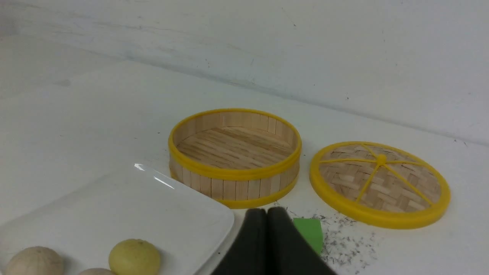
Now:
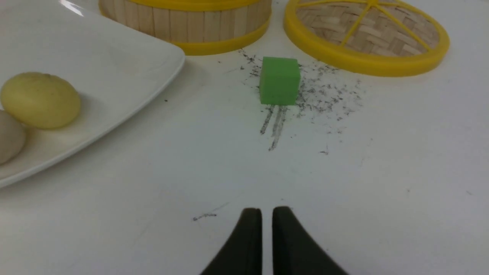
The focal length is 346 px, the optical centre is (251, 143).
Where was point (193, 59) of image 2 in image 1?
[239, 212]
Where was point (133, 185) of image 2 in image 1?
out of view
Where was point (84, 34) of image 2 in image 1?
[158, 193]
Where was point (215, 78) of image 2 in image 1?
hidden
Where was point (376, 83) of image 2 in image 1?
[388, 235]
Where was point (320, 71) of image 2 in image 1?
[340, 224]
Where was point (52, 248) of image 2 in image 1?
out of view
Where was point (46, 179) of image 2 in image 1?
out of view
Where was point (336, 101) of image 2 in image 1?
[354, 254]
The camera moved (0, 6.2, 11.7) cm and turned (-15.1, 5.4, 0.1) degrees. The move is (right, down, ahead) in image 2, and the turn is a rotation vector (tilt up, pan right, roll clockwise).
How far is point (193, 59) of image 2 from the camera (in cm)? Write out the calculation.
Same point in image 1: (239, 212)
Lens distortion: small
Without the rotation = (239, 212) rotated by (15.1, -5.4, -0.1) degrees = (206, 120)
Shift in y = 120 − 59 = 61 px
Pixels from centre = 120 − 143 = -23 px
Depth = (focal length × move down − pixels from centre × move ahead) / shift = (346 × 6.2 − (-23) × 11.7) / 61 = (2145.2 − (-269.1)) / 61 = 2414.3 / 61 = 39.6 cm
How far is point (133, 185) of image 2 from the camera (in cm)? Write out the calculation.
Same point in image 1: out of view, so can't triangulate
Estimated depth ≈ 25.9 cm
